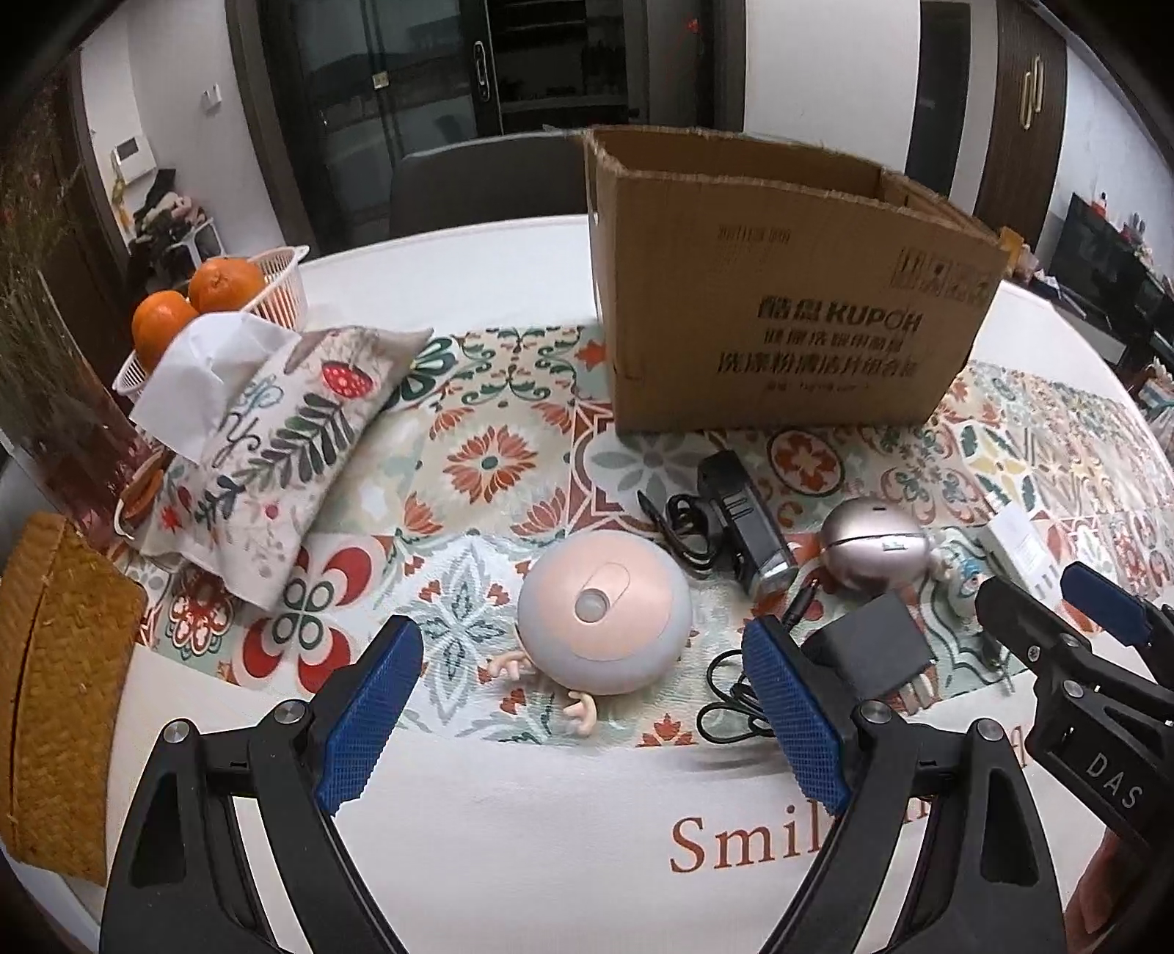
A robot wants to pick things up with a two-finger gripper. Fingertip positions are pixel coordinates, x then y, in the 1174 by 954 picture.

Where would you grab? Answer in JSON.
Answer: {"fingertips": [[489, 638], [699, 619]]}

